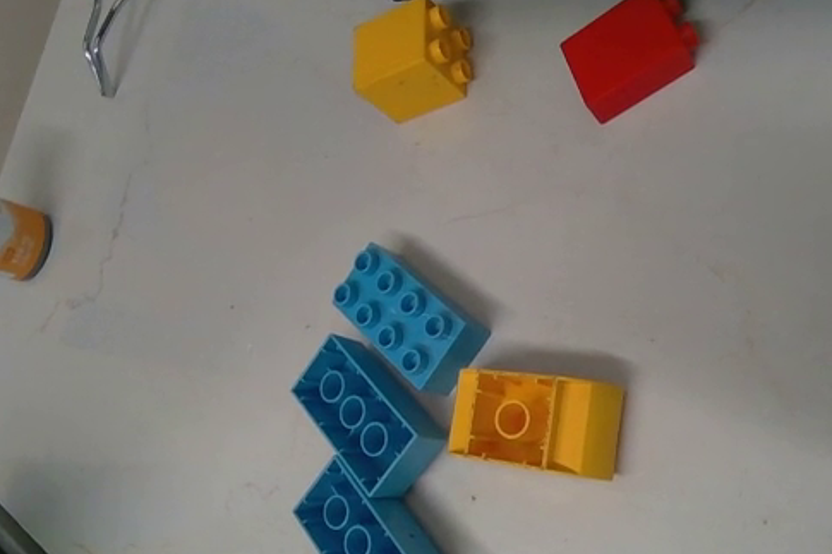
Prompt: If the yellow lego seen at <412, 69> is to end up where the red lego seen at <639, 47> is now, must it go right or left in the camera view?
(A) left
(B) right
Response: (B)

Prompt: When the red lego seen at <639, 47> is spotted after the yellow lego seen at <412, 69> during a straight side-to-side glance across the photo, toward which side, right or left, is the glance moving?
(A) right
(B) left
Response: (A)

